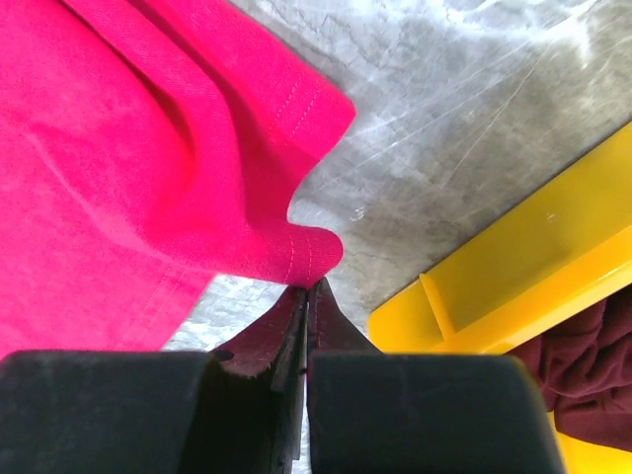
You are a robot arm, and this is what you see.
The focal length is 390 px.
pixel 470,15 camera range:
13 cm
distance camera to pixel 341,175:
16 cm
range to the red hem at 311,252:
15 cm
camera-nearest of the dark maroon shirt at 592,375 and pixel 215,303:
the dark maroon shirt at 592,375
pixel 201,186 depth:
15 cm
pixel 592,187 camera depth:
15 cm
distance the red hem at 311,252 to the dark maroon shirt at 592,375:
13 cm
